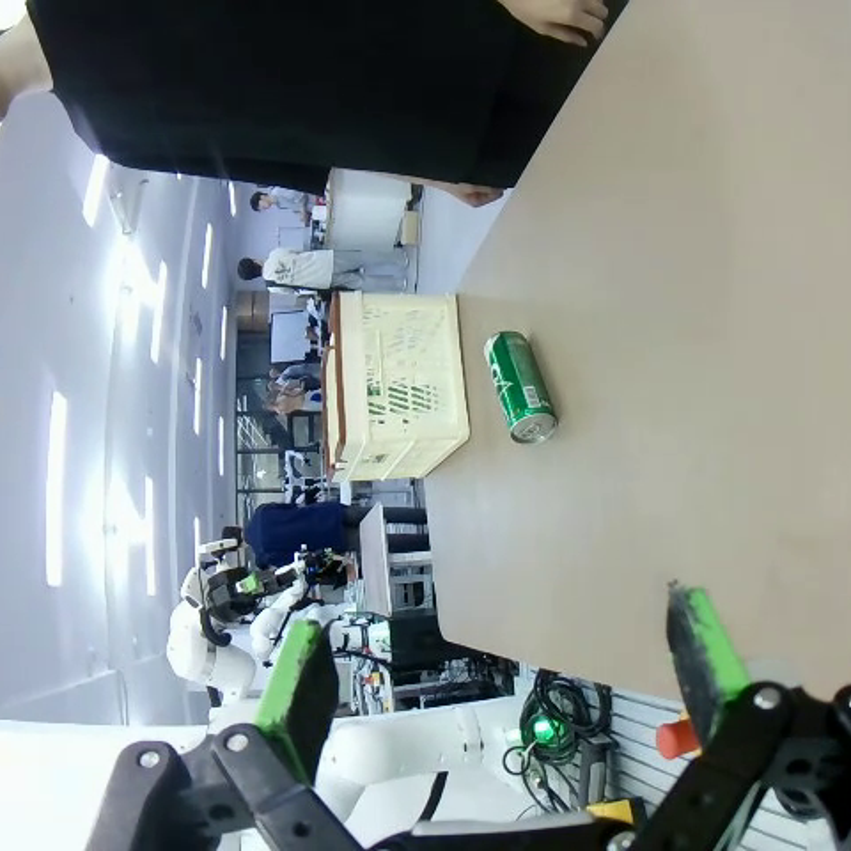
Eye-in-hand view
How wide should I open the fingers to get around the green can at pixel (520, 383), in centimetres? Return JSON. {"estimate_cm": 5.1}
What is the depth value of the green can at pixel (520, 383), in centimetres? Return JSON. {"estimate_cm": 67.0}
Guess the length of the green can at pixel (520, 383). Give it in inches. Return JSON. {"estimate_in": 5.1}
